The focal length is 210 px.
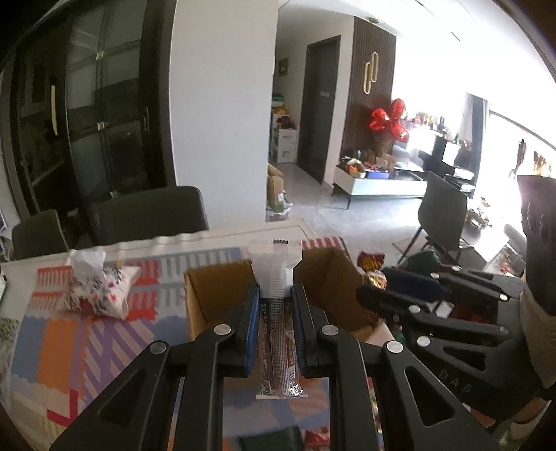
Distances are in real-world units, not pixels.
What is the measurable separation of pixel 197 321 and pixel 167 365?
210 mm

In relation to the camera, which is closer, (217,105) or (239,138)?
(217,105)

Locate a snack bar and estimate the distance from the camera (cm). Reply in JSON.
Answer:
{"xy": [277, 312], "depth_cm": 11.1}

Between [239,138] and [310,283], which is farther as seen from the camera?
[239,138]

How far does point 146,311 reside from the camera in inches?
14.05

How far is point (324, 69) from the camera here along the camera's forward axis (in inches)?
86.21

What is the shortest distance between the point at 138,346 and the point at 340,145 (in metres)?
2.50

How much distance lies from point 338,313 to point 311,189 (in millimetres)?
2430

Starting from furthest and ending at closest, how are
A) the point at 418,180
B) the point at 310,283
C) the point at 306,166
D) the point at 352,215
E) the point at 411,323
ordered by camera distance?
the point at 306,166 → the point at 418,180 → the point at 352,215 → the point at 310,283 → the point at 411,323

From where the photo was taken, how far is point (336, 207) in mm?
2274

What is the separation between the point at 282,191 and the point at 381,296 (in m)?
1.45

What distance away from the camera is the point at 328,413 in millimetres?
235

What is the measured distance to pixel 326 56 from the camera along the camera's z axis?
203.8 cm

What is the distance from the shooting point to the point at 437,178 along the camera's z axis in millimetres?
1001

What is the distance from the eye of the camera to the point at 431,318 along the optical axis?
8.5 centimetres

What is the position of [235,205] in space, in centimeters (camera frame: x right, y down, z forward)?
(-27.0, -20.9, 142.9)

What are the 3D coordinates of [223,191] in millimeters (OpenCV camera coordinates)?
(-334, -287, 1340)

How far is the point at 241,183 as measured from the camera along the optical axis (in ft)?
4.42
